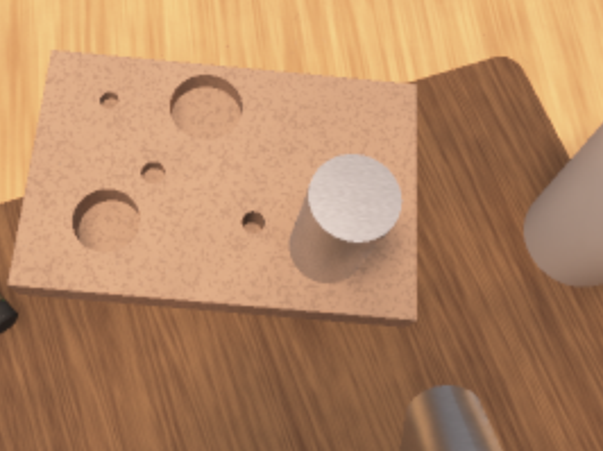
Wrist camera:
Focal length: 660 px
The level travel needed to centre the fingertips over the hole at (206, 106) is 16.1 centimeters.
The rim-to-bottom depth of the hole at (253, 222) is 1.7 centimeters.
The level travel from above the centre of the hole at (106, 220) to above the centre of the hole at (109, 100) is 6.3 centimeters.
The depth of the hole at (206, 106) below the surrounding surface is 1.2 centimeters.
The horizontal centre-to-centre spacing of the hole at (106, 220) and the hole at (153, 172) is 3.2 centimeters.
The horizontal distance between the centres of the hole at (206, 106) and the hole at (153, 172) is 4.4 centimeters.
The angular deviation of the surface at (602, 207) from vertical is 7 deg.
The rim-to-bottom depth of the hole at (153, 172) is 0.8 centimeters.
